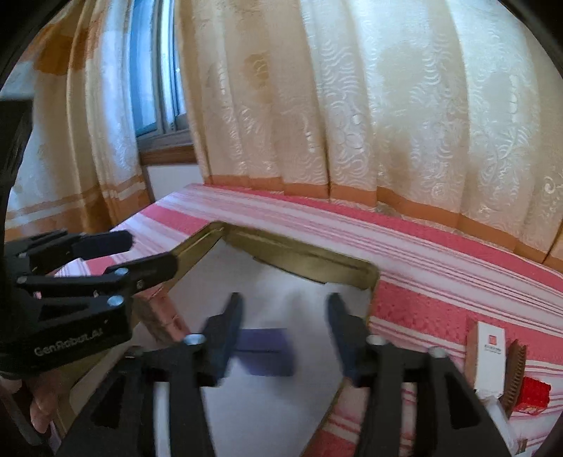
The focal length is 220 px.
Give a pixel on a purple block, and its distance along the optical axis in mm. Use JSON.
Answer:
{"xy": [266, 352], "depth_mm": 126}

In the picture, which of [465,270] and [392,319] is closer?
[392,319]

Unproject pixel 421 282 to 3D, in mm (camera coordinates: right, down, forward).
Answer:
(166, 49, 219)

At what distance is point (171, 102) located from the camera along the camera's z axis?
61.2 cm

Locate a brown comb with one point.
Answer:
(516, 376)

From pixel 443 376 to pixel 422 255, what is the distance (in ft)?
0.84

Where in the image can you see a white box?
(489, 355)

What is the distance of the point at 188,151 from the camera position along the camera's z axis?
57.0 cm

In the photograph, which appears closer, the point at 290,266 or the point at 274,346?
the point at 274,346

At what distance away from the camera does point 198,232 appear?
23.5 centimetres

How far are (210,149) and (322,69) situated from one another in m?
0.32

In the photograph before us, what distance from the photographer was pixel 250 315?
0.20 meters

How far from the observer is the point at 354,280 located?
0.20 m

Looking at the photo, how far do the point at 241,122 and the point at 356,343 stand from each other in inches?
16.64

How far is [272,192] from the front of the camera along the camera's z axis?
1.478ft

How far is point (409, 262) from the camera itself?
0.25 meters

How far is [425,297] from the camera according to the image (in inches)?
7.93

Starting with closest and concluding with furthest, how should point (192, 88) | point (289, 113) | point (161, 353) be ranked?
point (161, 353) → point (289, 113) → point (192, 88)

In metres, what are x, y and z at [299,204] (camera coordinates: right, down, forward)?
(0.029, -0.072, 0.401)
